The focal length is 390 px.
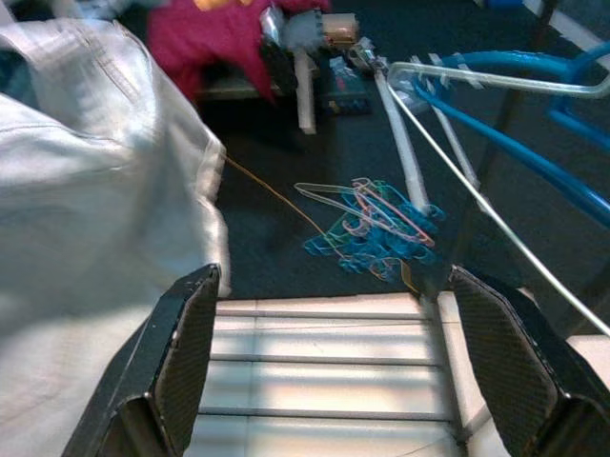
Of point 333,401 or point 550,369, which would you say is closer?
point 550,369

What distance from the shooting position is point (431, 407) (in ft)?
2.780

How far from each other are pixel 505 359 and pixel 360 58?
1666mm

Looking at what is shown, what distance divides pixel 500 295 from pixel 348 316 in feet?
3.007

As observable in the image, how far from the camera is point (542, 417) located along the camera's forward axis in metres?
0.070

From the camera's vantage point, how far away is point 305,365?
91.3cm

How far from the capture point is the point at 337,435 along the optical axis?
2.669 feet

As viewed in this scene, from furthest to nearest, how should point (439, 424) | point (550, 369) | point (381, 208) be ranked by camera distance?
1. point (381, 208)
2. point (439, 424)
3. point (550, 369)

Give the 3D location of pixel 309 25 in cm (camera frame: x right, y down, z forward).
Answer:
(1.2, -58.3, 112.0)

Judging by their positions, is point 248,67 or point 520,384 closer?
point 520,384

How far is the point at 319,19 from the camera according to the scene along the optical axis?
1151 mm

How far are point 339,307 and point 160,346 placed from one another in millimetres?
947

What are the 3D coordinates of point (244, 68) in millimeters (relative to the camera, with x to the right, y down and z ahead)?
(-176, -453, 1111)

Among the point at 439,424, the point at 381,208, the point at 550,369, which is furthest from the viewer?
the point at 381,208

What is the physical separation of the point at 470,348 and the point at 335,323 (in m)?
0.907

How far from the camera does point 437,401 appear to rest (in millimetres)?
855

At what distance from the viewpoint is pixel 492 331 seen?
3.48 inches

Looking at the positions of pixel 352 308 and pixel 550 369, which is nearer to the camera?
pixel 550 369

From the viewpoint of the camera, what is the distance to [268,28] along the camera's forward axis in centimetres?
105.0

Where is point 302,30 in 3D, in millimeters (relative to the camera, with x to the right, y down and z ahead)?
(-7, -557, 1102)

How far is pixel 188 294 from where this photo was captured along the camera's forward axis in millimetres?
89

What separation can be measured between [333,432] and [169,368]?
2.820ft

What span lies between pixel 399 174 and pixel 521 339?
121.5 centimetres
